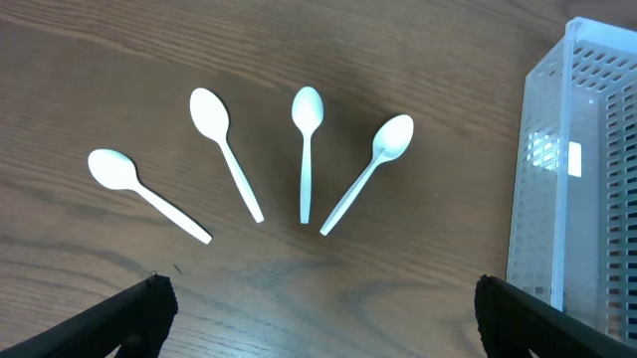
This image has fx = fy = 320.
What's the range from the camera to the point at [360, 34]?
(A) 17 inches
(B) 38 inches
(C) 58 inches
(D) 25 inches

A

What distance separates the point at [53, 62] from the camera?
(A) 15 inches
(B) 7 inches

A

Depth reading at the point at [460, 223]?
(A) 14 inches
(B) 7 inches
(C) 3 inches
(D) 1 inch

A

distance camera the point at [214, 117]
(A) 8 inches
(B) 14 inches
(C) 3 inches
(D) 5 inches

B

